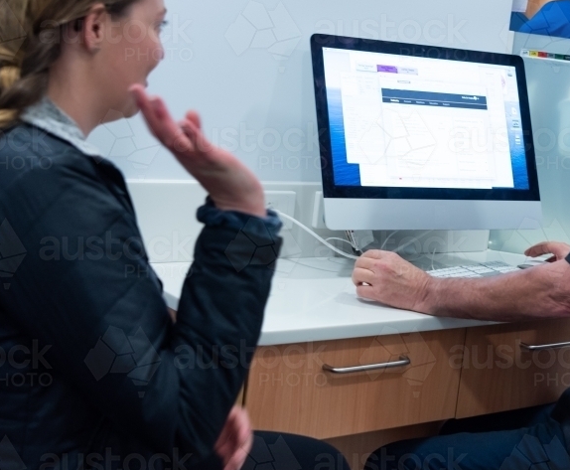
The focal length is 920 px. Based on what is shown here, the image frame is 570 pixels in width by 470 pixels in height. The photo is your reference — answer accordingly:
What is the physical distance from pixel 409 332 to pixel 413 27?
90 cm

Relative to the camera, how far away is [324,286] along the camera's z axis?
1.83 metres

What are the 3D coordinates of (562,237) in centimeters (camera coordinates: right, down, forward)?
(71, 1, 233)

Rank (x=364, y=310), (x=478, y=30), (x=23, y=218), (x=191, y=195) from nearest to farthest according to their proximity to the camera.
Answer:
(x=23, y=218)
(x=364, y=310)
(x=191, y=195)
(x=478, y=30)

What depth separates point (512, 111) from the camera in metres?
2.09

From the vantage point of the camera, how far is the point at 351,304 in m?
1.69

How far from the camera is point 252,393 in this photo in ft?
4.93

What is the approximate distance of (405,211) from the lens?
6.35 feet

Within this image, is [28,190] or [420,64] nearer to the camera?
[28,190]

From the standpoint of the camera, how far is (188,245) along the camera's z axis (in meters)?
1.96

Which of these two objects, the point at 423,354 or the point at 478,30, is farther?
the point at 478,30

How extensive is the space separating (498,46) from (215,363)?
1594 millimetres

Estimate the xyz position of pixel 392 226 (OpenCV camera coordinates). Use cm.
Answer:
(23, -2, 191)

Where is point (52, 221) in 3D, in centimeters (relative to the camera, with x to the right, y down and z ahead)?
(-24, -1, 94)

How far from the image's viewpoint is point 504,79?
2.09 m

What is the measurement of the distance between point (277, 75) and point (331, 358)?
75cm

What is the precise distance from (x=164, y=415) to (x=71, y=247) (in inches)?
8.2

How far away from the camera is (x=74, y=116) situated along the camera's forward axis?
43.0 inches

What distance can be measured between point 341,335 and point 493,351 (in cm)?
40

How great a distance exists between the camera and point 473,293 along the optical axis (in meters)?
1.66

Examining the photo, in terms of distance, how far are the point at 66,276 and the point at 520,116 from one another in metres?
1.44

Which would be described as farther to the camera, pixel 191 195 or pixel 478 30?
pixel 478 30

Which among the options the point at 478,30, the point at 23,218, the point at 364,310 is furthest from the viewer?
the point at 478,30
